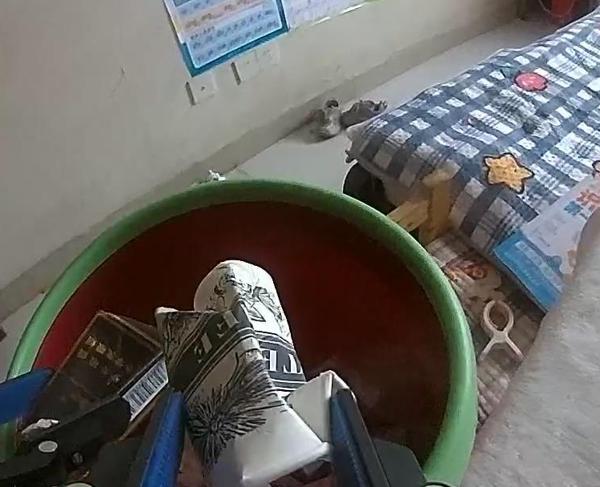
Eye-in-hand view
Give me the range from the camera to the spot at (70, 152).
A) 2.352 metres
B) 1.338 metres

B

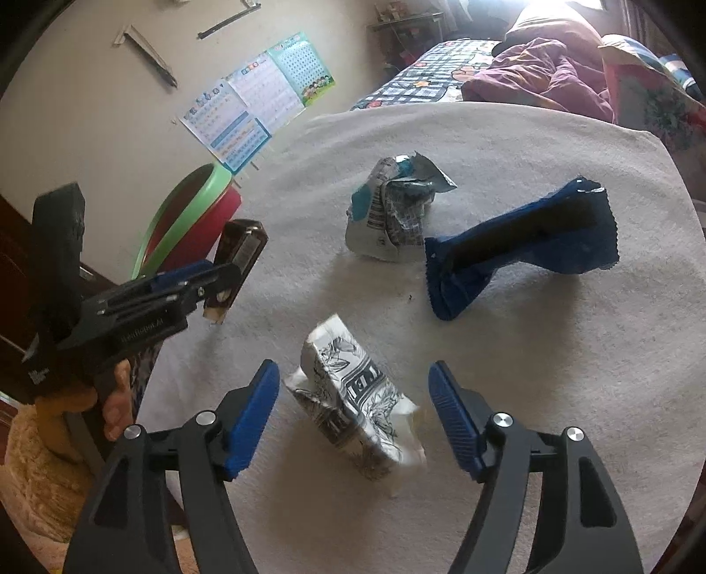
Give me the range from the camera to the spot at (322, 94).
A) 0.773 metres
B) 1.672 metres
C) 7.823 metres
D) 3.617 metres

B

